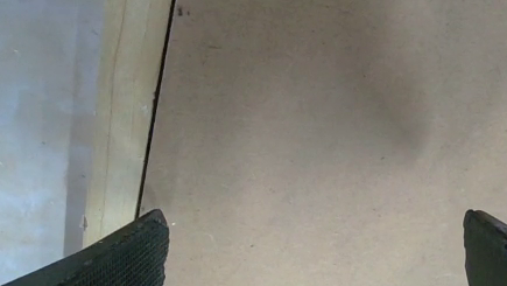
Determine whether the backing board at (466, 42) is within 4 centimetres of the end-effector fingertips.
No
